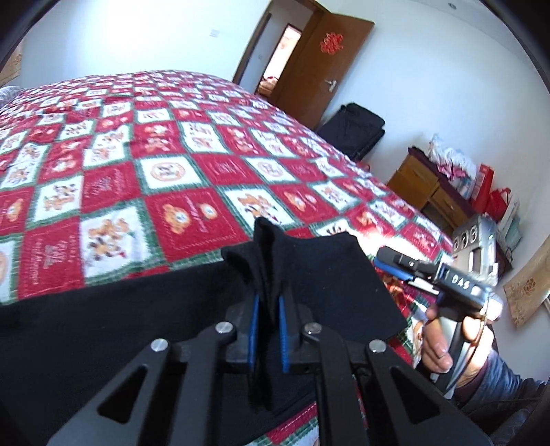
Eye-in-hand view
Prompt: How far is the open brown door from where the picture was taken? Tell me briefly.
Response: It's 183.0 centimeters away.

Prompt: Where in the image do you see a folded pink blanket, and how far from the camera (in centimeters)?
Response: There isn't a folded pink blanket in this view.

Prompt: At which pixel can you see the wooden cabinet, and how far away, in centimeters?
Response: (x=423, y=182), 113.7 centimeters

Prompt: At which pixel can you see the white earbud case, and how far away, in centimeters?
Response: No white earbud case in view, so I can't say.

Prompt: Find the black pants and give the pixel.
Response: (x=144, y=309)

Prompt: Locate the black bag with one point.
Response: (x=354, y=130)

